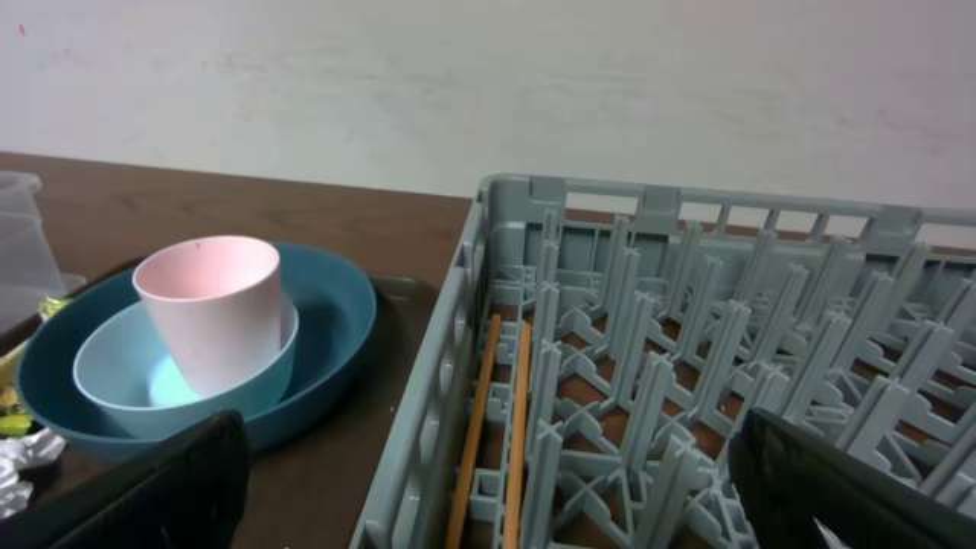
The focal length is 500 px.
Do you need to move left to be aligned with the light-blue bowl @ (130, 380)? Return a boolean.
True
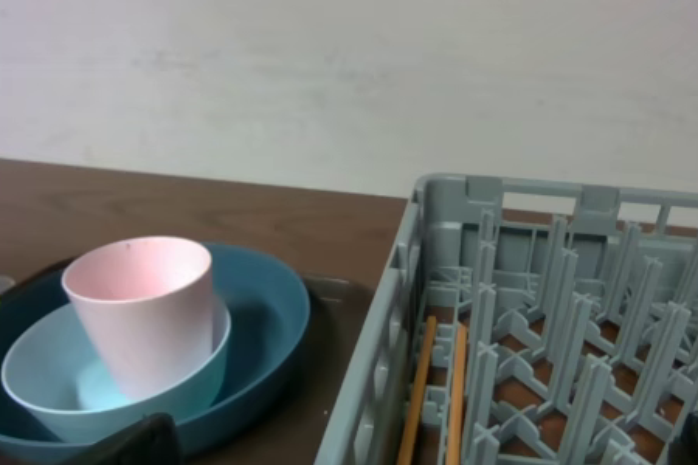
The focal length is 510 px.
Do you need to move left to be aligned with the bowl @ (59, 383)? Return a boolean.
True
